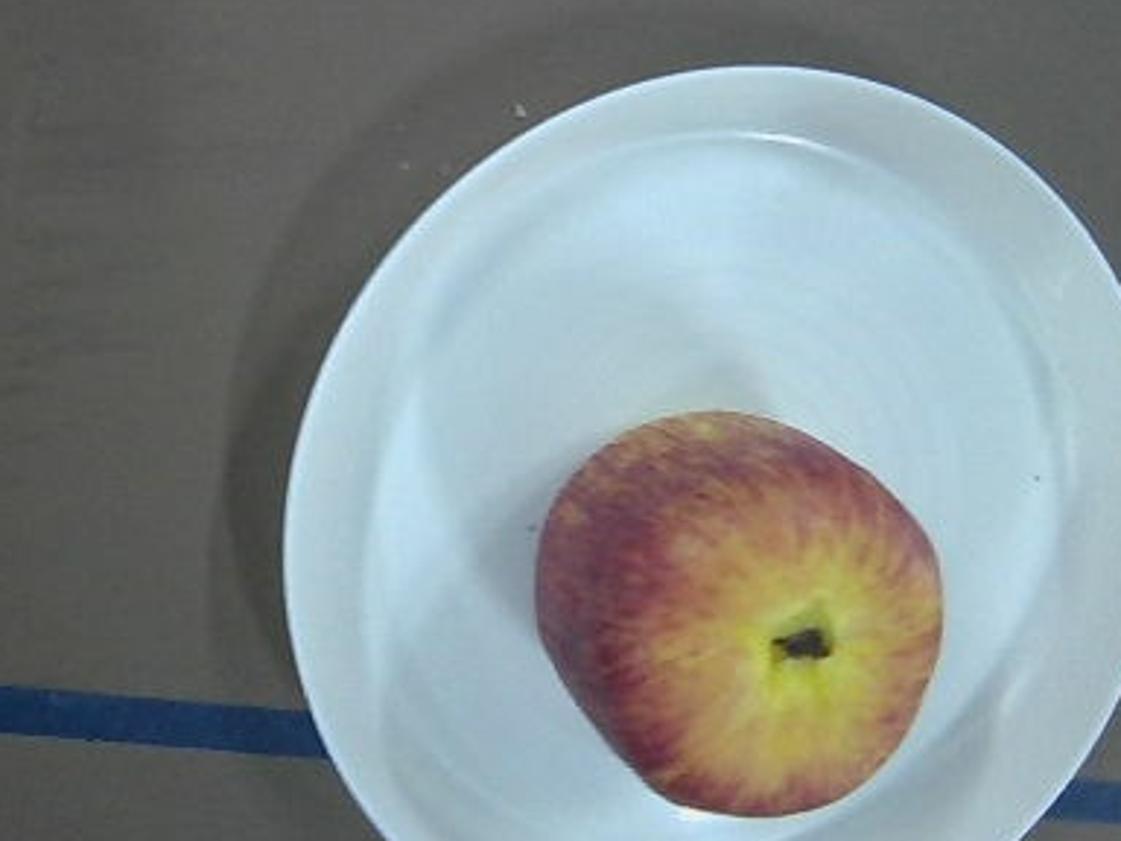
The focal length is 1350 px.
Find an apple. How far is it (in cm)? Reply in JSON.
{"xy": [742, 620], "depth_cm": 21.9}
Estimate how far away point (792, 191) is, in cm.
27.5
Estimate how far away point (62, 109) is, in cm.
26.4
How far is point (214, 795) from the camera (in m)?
0.276
